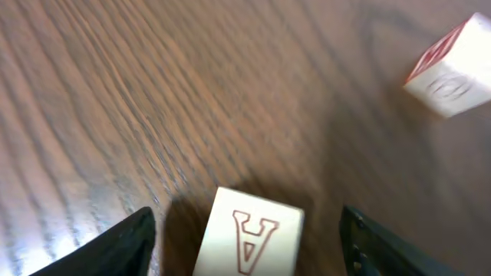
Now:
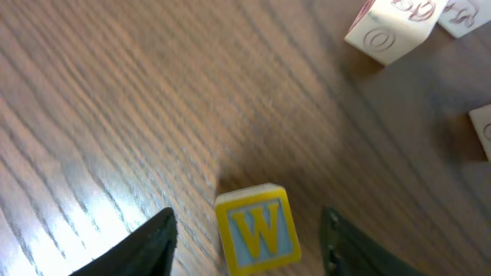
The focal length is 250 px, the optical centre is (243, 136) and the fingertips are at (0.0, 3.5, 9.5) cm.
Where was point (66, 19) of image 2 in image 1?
[120, 31]
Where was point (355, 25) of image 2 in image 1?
[419, 74]
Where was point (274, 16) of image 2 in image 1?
[334, 56]
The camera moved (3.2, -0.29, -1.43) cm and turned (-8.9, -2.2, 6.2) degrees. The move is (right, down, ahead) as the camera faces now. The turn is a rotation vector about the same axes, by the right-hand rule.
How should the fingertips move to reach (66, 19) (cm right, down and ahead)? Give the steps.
Same point in image 1: (120, 31)
Lens distortion: small
Corrected for the turn = (120, 31) rotated by (8.9, 2.2, -6.2) degrees = (109, -1)
Shift in x = 109 - 66 = 43 px
Pixels from centre = 109 - 243 = -134 px
Depth = (focal length * move right - pixels from centre * move ahead) / shift = (250 * 3.2 - (-134) * (-1.43)) / 43 = (800 - 191.62) / 43 = 608.38 / 43 = 14.1 cm
Right of the camera: about -10.1 cm
Down from the camera: about -6.7 cm
Offset = (right, down, depth) - fingertips = (-10.1, -6.7, 14.1) - (0.0, 3.5, 9.5) = (-10.1, -10.2, 4.6) cm
Between the fingers? no
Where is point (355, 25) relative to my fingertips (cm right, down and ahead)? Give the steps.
Same point in image 1: (419, 74)
Lens distortion: small
Corrected for the turn = (419, 74) rotated by (8.9, 2.2, -6.2) degrees = (434, 7)
Shift in x = 434 - 355 = 79 px
Pixels from centre = 434 - 243 = 191 px
Depth = (focal length * move right - pixels from centre * move ahead) / shift = (250 * 3.2 - 191 * (-1.43)) / 79 = (800 - (-273.13)) / 79 = 1073.13 / 79 = 13.6 cm
Right of the camera = (x - centre x) * depth / focal length = (355 - 243) * 13.6 / 250 = 6.1 cm
Down from the camera = (y - centre y) * depth / focal length = (25 - 136) * 13.6 / 250 = -6.0 cm
Offset = (right, down, depth) - fingertips = (6.1, -6.0, 13.6) - (0.0, 3.5, 9.5) = (6.1, -9.5, 4.1) cm
Between the fingers? no
